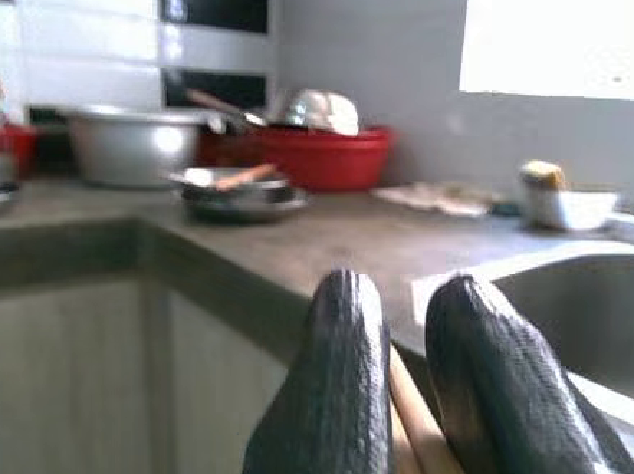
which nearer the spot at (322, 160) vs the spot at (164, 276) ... The spot at (164, 276)
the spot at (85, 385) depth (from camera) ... 80.5 cm
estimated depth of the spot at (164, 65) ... 132.3 cm
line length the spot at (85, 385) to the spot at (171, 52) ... 80.3 cm
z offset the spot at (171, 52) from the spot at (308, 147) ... 34.9 cm
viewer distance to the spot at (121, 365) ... 82.9 cm
